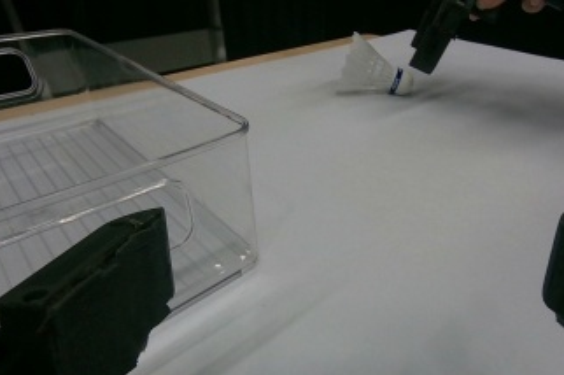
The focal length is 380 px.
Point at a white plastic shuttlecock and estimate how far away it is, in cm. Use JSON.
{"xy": [370, 74], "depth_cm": 39.7}
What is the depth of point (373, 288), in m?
0.192
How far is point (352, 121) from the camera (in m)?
0.358
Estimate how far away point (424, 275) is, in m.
0.200
